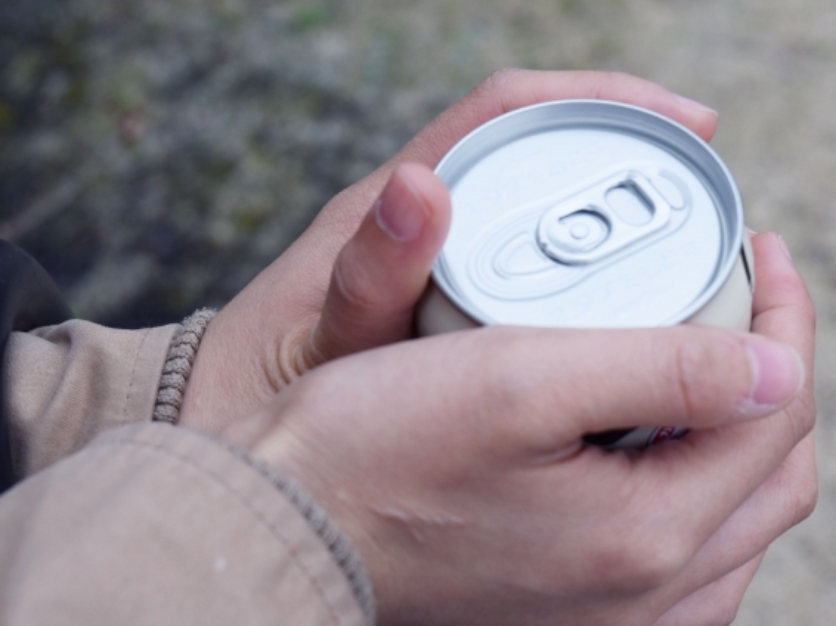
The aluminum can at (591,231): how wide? 0.062 m
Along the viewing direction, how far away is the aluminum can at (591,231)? 0.233 m
